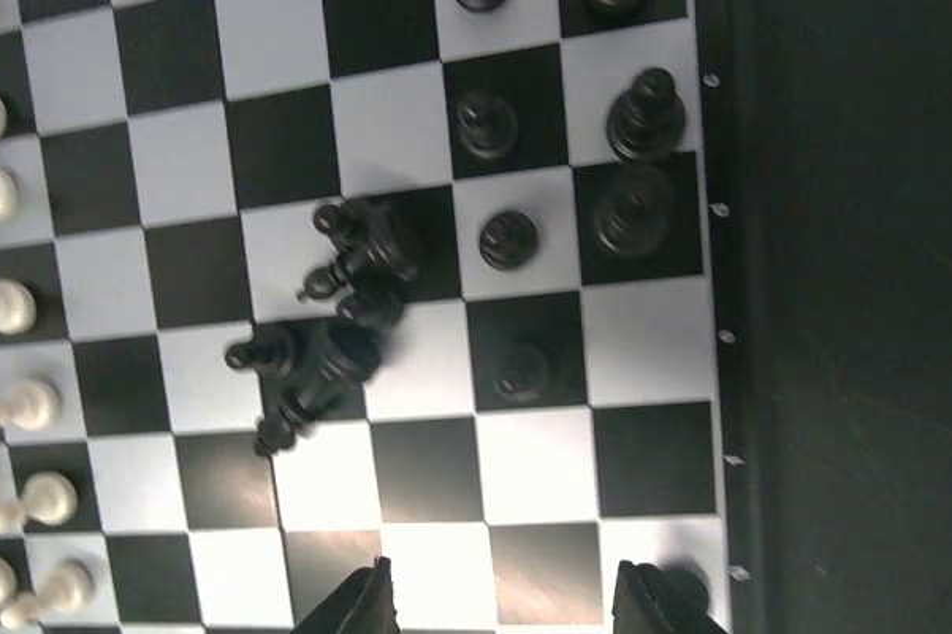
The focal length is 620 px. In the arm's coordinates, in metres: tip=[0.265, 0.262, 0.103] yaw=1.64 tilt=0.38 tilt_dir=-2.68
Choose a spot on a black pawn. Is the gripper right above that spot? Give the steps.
Black pawn: pixel (645, 122)
Spot straight below the gripper: (545, 475)
Gap right in the picture ≈ 0.025 m
Gap up in the picture ≈ 0.087 m
Picture right, in the arm's axes = (cos(yaw), sin(yaw)) = (cos(1.64), sin(1.64)) = (-0.069, 0.998)
Picture up, in the arm's axes = (-sin(yaw), cos(yaw)) = (-0.998, -0.069)
Move = gap right × picture right + gap up × picture up = 0.025 × (-0.069, 0.998) + 0.087 × (-0.998, -0.069) = (-0.089, 0.019) m
Target = tip + move = (0.265, 0.262) + (-0.089, 0.019) = (0.176, 0.281) m
Length of the move = √((-0.089)² + 0.019²) = 0.091 m
Lined up (within 0.02 m)? 0.091 ≥ 0.02, so no
